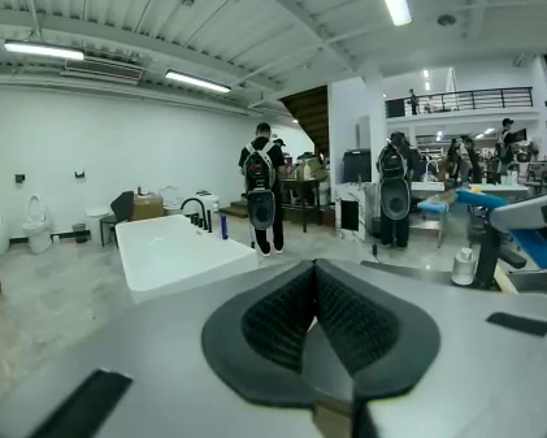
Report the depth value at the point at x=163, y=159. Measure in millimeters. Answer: about 3683 mm
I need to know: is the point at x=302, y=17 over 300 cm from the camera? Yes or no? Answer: no
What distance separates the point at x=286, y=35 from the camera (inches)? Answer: about 72.5 in
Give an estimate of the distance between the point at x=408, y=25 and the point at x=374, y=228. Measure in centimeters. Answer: about 284.4 cm
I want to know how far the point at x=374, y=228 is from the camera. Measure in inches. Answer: about 104.1 in
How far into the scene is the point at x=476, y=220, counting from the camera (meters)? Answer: about 1.823 m
